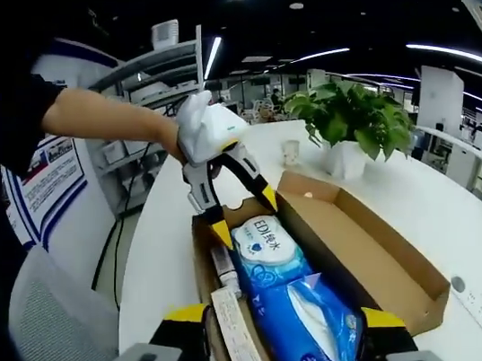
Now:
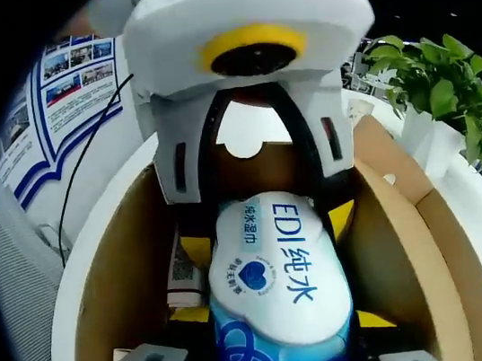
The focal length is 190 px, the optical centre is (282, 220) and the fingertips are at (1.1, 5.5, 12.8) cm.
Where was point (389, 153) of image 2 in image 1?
[302, 183]
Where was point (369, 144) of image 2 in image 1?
[289, 183]
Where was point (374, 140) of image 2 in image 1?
[292, 181]
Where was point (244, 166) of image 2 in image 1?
[237, 212]
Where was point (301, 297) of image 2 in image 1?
[275, 248]
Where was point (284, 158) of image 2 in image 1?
[253, 203]
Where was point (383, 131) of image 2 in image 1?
[296, 174]
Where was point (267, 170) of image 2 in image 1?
[247, 211]
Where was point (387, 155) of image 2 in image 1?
[301, 185]
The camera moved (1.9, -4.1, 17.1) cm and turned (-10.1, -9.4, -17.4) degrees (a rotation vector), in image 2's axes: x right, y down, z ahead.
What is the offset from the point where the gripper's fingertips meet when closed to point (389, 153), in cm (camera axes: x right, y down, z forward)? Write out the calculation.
Same point in image 1: (302, 183)
Lens distortion: too large to triangulate
Depth ≈ 15.1 cm
Right of the camera ≈ 10.0 cm
Down from the camera ≈ -6.3 cm
Offset = (right, down, depth) - fingertips = (10.0, -6.3, 15.1) - (1.1, 5.5, 12.8) = (8.9, -11.8, 2.3) cm
Between the fingers? no
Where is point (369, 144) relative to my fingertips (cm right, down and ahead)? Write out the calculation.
Same point in image 1: (289, 183)
Lens distortion: too large to triangulate
Depth ≈ 14.2 cm
Right of the camera ≈ 7.5 cm
Down from the camera ≈ -6.6 cm
Offset = (right, down, depth) - fingertips = (7.5, -6.6, 14.2) - (1.1, 5.5, 12.8) = (6.4, -12.1, 1.4) cm
Between the fingers? no
